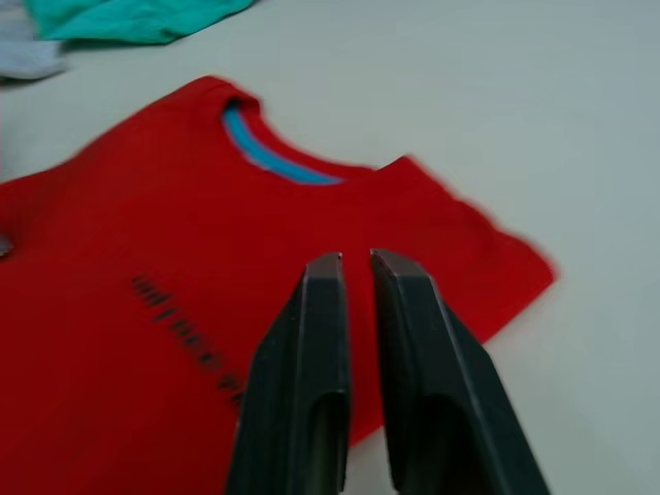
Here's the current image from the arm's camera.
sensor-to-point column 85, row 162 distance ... 0.216 m.
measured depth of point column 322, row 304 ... 0.068 m.
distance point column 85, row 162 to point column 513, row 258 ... 0.216 m.
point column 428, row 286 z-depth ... 0.073 m.
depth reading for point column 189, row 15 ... 0.394 m.
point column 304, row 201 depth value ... 0.183 m.
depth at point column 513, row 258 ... 0.146 m.
